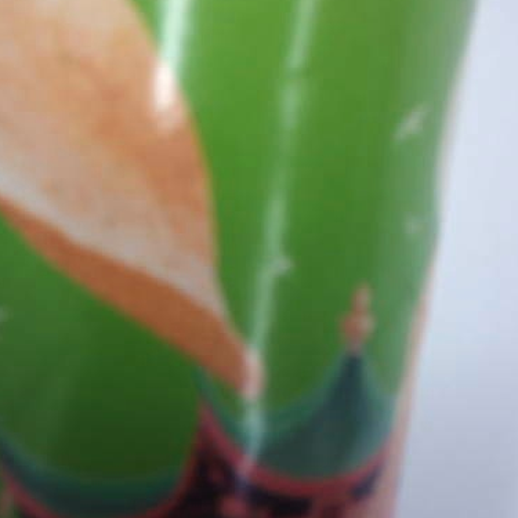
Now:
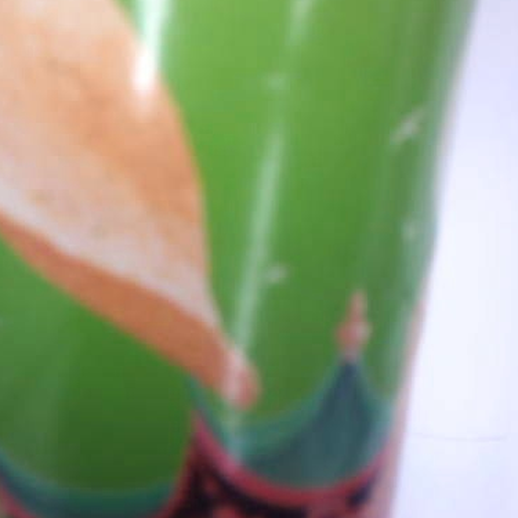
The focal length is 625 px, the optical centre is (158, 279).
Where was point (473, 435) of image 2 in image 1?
out of view
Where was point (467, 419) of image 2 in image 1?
out of view
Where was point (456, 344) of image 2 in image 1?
out of view
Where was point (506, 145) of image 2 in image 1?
out of view
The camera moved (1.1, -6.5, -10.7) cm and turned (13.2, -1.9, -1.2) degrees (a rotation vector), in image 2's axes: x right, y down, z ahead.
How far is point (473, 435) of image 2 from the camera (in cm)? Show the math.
Match in image 1: out of view, so can't triangulate
Depth ≈ 20.9 cm
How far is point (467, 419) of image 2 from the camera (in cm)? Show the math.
Match in image 1: out of view, so can't triangulate
Depth ≈ 21.0 cm
